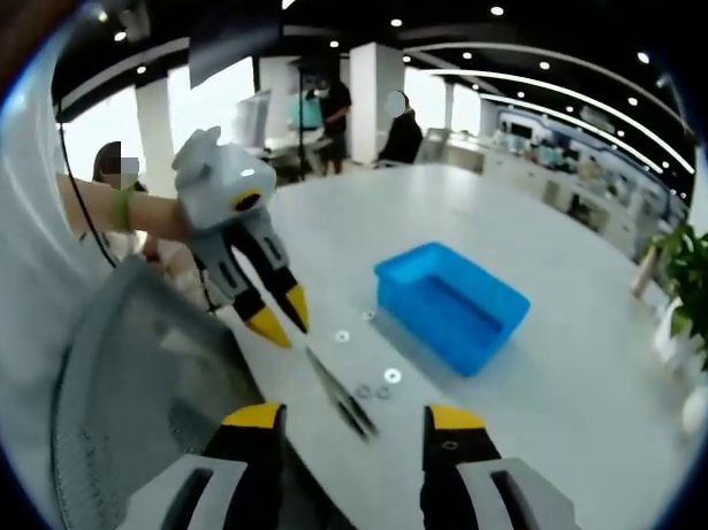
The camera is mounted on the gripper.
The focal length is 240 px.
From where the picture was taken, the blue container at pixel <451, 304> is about 31 cm away.
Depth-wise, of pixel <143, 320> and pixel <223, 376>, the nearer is pixel <143, 320>.
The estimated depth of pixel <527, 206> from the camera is 74 cm.
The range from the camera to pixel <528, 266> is 40 cm.
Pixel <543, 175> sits 184 cm from the camera.
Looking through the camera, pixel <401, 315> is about 29 cm away.
